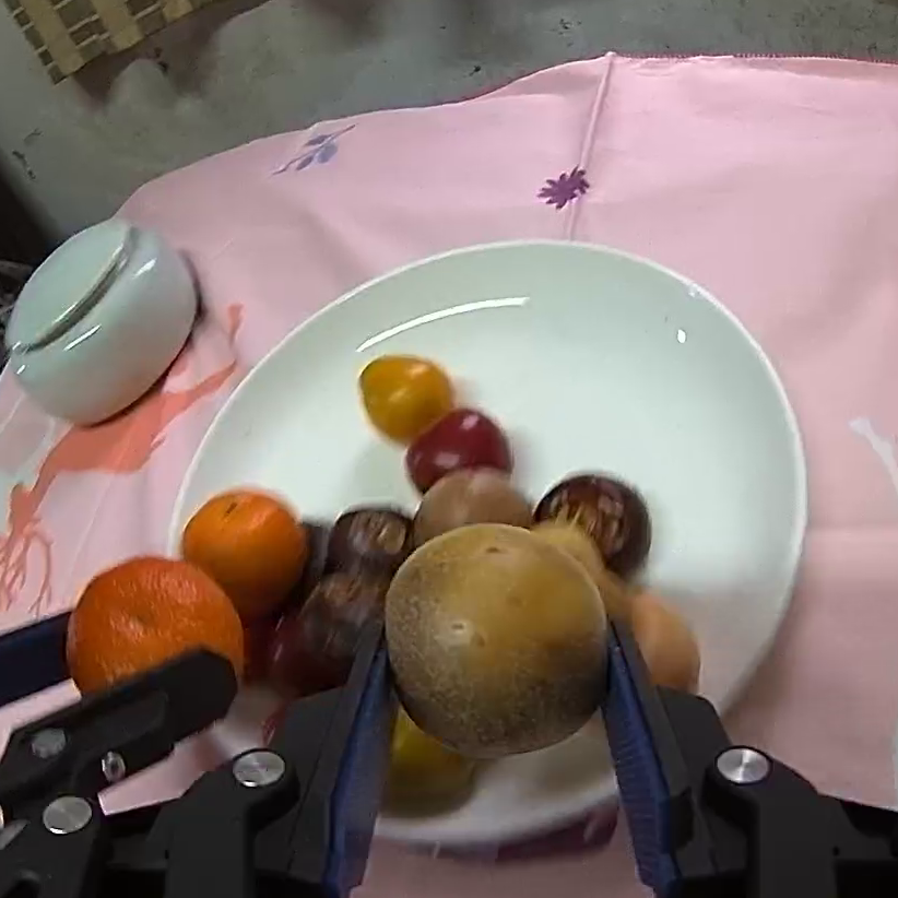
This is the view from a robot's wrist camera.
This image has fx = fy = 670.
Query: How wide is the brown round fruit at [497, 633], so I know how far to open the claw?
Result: 37 millimeters.
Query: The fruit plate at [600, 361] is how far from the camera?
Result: 283 millimeters.
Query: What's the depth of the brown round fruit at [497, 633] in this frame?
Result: 103 millimeters.
